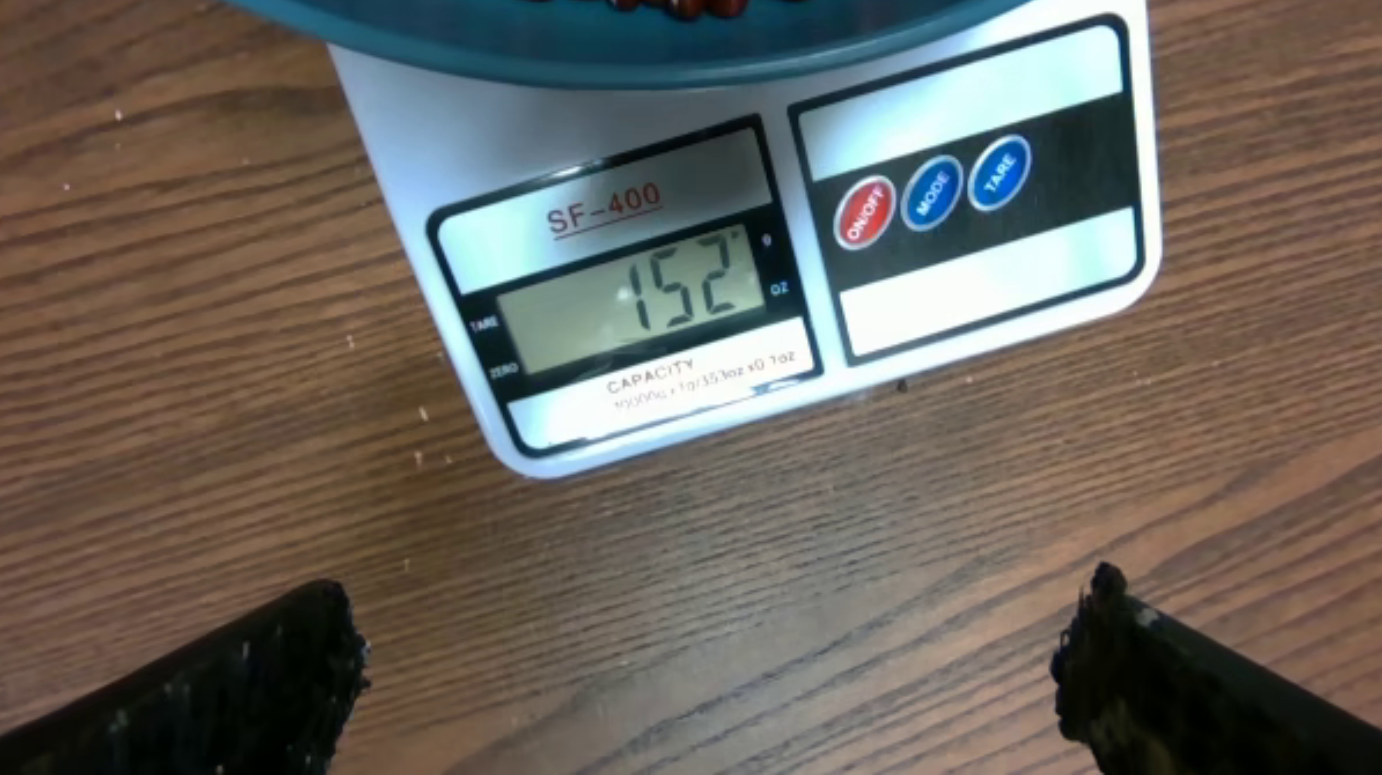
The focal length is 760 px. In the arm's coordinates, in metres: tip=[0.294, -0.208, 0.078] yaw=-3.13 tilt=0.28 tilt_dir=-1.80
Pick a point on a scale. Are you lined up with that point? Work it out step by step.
Scale: at (707, 255)
Spot straight below the gripper: (698, 434)
Gap right in the picture: about 0.001 m
Gap up in the picture: about 0.043 m
Picture right, in the arm's axes = (cos(yaw), sin(yaw)) = (cos(-3.13), sin(-3.13)) = (-1.000, -0.012)
Picture up, in the arm's axes = (-sin(yaw), cos(yaw)) = (0.012, -1.000)
Move = gap right * picture right + gap up * picture up = 0.001 * (-1.000, -0.012) + 0.043 * (0.012, -1.000) = (0.000, -0.043) m
Goal = tip + move = (0.294, -0.208) + (0.000, -0.043) = (0.294, -0.251) m
Distance to move = sqrt(0.000^2 + (-0.043)^2) = 0.043 m
Lined up (within 0.02 m)? 0.043 >= 0.02, so no
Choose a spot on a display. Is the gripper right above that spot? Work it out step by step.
Display: at (665, 290)
Spot straight below the gripper: (698, 434)
Gap right in the picture: about -0.008 m
Gap up in the picture: about 0.036 m
Picture right, in the arm's axes = (cos(yaw), sin(yaw)) = (cos(-3.13), sin(-3.13)) = (-1.000, -0.012)
Picture up, in the arm's axes = (-sin(yaw), cos(yaw)) = (0.012, -1.000)
Move = gap right * picture right + gap up * picture up = -0.008 * (-1.000, -0.012) + 0.036 * (0.012, -1.000) = (0.008, -0.036) m
Goal = tip + move = (0.294, -0.208) + (0.008, -0.036) = (0.302, -0.244) m
Distance to move = sqrt(0.008^2 + (-0.036)^2) = 0.037 m
Lined up (within 0.02 m)? 0.037 >= 0.02, so no
